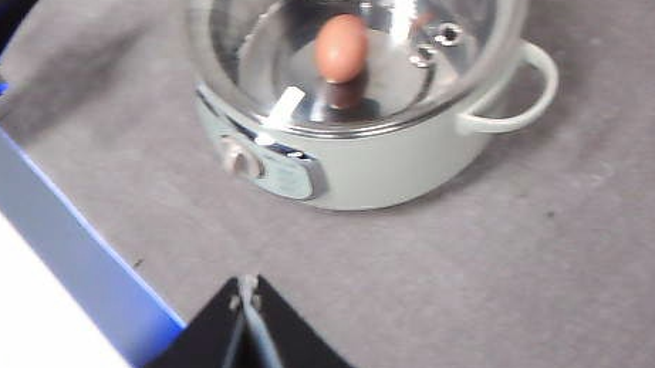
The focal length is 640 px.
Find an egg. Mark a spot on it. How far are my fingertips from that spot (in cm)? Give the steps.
Where the fingertips would meet: pixel (246, 293), depth ≈ 13.4 cm
Egg: pixel (341, 43), depth ≈ 48.6 cm
Forward = object depth - fingertip depth = 48.6 - 13.4 = 35.2 cm
Right of the fingertips ≈ 7.2 cm
Down from the fingertips ≈ -12.2 cm
Straight-line distance = √(forward² + right² + down²) = √(35.2² + 7.2² + (-12.2)²) = 37.9 cm
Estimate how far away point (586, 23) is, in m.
0.559
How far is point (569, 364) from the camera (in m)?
0.443
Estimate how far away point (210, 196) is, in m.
0.551
